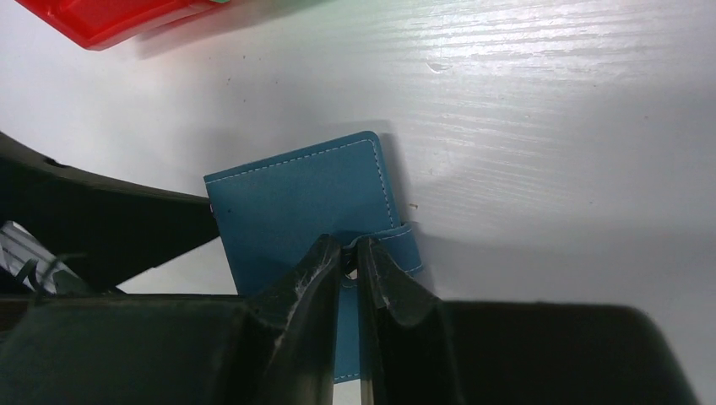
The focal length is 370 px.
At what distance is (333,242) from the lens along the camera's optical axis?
0.14 m

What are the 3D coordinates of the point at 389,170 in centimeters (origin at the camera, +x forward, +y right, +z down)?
(16.1, 1.5, -1.3)

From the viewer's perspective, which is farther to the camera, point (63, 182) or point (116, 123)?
point (116, 123)

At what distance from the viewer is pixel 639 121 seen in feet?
0.36

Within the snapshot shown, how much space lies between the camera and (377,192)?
0.15 m

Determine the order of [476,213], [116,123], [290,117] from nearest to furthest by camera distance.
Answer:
[476,213], [290,117], [116,123]

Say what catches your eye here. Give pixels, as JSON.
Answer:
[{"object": "red bin", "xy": [110, 17]}]

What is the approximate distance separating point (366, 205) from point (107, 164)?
265mm

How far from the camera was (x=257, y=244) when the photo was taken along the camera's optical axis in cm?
16.1

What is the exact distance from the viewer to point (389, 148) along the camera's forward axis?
15.8 cm

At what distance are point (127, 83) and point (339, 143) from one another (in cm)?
20.1

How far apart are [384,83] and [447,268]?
0.274ft

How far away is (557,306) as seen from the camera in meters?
0.03

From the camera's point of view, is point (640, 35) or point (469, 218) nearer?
point (640, 35)

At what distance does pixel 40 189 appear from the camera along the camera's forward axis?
152mm

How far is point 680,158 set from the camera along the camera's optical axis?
0.350 feet

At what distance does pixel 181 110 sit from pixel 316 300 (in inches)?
7.80

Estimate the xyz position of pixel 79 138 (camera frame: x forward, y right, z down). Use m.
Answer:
(0.323, -0.247, -0.056)
